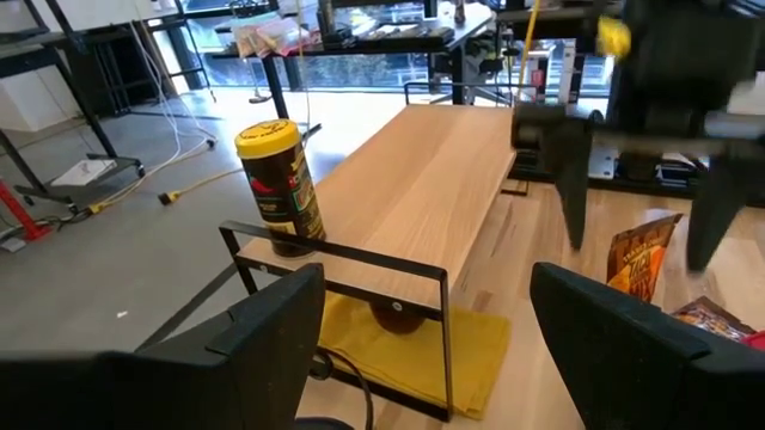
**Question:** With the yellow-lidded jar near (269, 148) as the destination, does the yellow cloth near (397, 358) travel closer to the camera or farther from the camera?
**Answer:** closer

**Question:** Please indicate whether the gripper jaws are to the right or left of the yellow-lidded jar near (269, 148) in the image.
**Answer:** right

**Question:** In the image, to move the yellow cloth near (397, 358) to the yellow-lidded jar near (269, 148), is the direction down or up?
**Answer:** up

